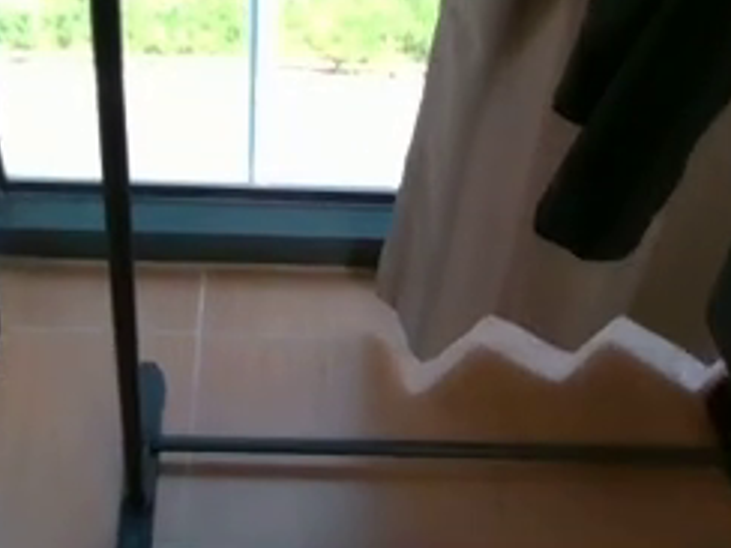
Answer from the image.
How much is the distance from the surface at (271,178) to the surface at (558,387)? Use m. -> 0.56 m
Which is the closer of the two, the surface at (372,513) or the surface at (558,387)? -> The surface at (372,513)
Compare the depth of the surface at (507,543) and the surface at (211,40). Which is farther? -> The surface at (211,40)
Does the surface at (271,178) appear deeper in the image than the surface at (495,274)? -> Yes
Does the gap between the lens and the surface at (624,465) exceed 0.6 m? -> Yes
